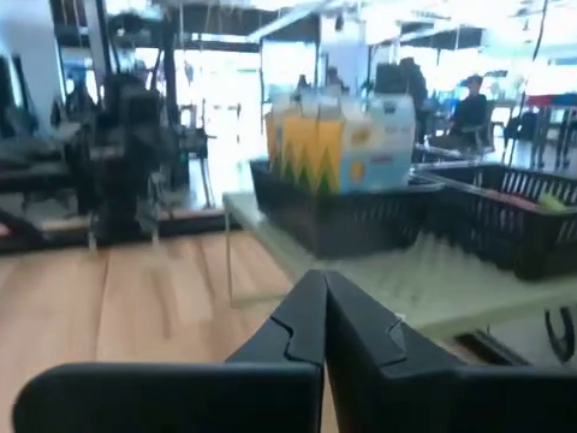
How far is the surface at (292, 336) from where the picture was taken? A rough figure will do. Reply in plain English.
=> Measured from the camera, the surface at (292, 336) is 0.07 m away.
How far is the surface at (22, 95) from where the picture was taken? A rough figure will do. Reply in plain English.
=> Measured from the camera, the surface at (22, 95) is 2.92 m away.
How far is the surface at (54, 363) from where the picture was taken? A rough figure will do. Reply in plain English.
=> Measured from the camera, the surface at (54, 363) is 0.40 m away.
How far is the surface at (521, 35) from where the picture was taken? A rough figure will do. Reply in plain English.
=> Measured from the camera, the surface at (521, 35) is 3.11 m away.
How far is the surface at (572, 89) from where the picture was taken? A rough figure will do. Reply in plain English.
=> Measured from the camera, the surface at (572, 89) is 2.88 m away.
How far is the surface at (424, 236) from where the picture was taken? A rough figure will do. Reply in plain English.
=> Measured from the camera, the surface at (424, 236) is 0.34 m away.
